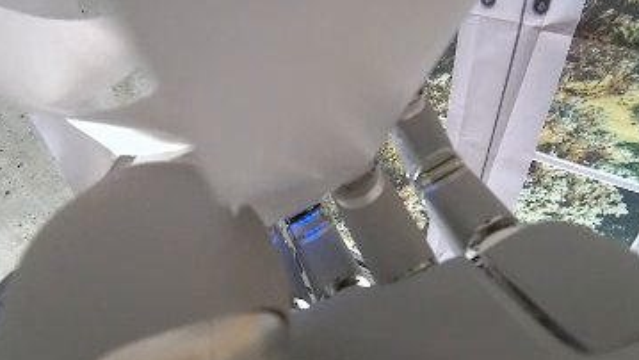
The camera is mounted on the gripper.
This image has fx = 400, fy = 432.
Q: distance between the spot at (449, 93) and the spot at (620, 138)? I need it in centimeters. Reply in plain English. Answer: The vector from the spot at (449, 93) to the spot at (620, 138) has a length of 16.4 cm.
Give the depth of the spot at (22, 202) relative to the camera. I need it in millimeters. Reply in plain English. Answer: Seen from the camera, the spot at (22, 202) lies at a depth of 781 mm.
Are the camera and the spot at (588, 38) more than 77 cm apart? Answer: nope
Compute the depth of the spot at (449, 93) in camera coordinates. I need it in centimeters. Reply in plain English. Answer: The depth of the spot at (449, 93) is 47.0 cm.
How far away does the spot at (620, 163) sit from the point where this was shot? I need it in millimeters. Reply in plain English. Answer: The spot at (620, 163) lies at roughly 396 mm from the camera.
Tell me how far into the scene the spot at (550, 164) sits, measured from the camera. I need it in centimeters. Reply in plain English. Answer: The distance from the camera to the spot at (550, 164) is 43.7 cm.
